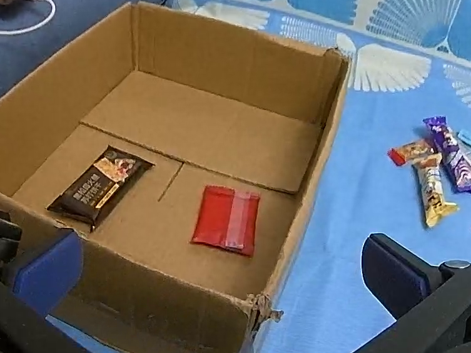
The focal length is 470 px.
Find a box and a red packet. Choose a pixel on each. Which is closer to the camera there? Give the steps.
Box: at (221, 103), depth ≈ 59.3 cm
Red packet: at (225, 225), depth ≈ 42.9 cm
Depths: 42.9 < 59.3
Closer: red packet
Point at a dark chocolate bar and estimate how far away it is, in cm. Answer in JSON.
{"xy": [89, 199], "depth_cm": 42.1}
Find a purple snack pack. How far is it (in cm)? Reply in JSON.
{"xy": [465, 182], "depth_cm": 53.0}
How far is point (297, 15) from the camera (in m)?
0.826
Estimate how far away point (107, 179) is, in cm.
44.7
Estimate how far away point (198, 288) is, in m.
0.267
